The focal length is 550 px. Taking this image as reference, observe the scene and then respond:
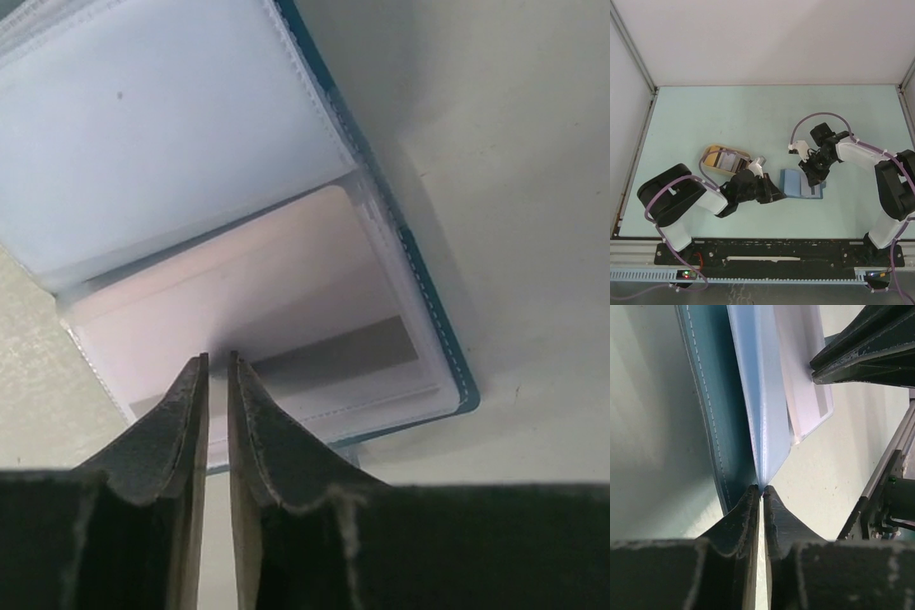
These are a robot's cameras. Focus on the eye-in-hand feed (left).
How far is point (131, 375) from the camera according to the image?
0.509 ft

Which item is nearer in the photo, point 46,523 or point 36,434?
point 46,523

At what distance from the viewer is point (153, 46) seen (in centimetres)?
10.5

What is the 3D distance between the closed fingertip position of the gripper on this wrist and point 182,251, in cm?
3.3

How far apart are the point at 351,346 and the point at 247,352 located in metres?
0.03

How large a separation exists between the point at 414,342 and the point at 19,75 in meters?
0.11

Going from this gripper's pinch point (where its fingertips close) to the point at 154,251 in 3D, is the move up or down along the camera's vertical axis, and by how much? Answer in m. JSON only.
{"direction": "up", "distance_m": 0.031}

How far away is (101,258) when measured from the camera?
0.459ft

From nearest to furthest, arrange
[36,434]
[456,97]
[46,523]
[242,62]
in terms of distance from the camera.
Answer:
1. [46,523]
2. [242,62]
3. [456,97]
4. [36,434]

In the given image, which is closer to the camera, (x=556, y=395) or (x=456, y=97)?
(x=456, y=97)

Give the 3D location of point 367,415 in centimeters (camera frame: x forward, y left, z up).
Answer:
(15.1, -1.6, -3.0)

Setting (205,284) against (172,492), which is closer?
(172,492)

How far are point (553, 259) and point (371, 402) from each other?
0.06m

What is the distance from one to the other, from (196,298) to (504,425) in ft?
0.32

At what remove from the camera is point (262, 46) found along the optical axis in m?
0.11

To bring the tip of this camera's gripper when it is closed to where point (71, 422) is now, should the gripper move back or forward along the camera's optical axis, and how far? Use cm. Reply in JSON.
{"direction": "forward", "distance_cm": 4.6}

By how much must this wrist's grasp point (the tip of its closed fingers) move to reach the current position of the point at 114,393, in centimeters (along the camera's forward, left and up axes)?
(1.2, 3.4, -1.0)

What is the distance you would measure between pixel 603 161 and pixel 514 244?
2.5cm

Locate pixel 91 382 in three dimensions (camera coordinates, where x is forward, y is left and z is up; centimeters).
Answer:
(18.3, 7.4, -2.7)

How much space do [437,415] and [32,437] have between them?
0.15 metres

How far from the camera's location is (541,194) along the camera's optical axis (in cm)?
13.6

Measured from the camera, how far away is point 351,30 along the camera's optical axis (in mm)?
124

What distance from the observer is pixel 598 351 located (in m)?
0.15

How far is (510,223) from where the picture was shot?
0.461 ft

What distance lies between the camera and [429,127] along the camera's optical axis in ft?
0.43

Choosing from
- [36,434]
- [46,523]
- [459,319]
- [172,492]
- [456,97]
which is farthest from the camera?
[36,434]

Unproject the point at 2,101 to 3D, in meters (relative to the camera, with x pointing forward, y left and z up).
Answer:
(0.111, 0.066, 0.044)
